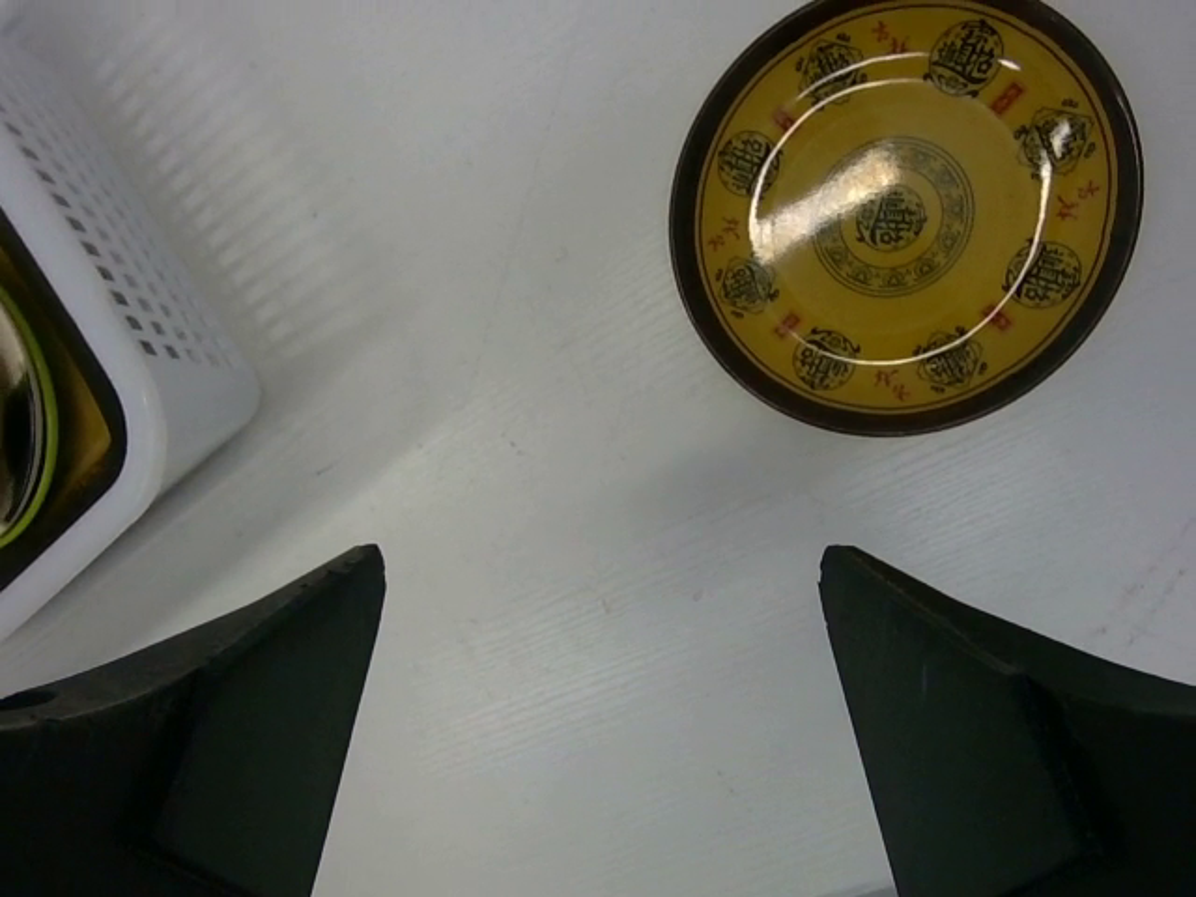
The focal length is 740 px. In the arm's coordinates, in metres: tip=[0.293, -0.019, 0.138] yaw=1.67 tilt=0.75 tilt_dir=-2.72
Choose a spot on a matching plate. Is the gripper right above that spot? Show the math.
Matching plate: pixel (907, 213)
Spot straight below the gripper: (708, 461)
Offset right in the image ≈ 0.069 m
Offset up in the image ≈ 0.092 m
Image right, in the arm's axes = (cos(yaw), sin(yaw)) = (cos(1.67), sin(1.67)) = (-0.099, 0.995)
Image up, in the arm's axes = (-sin(yaw), cos(yaw)) = (-0.995, -0.099)
Move = offset right × image right + offset up × image up = 0.069 × (-0.099, 0.995) + 0.092 × (-0.995, -0.099) = (-0.098, 0.060) m
New position = tip + move = (0.293, -0.019) + (-0.098, 0.060) = (0.195, 0.041) m
Length of the move = √((-0.098)² + 0.060²) = 0.115 m
Lined up (within 0.02 m)? 0.115 ≥ 0.02, so no
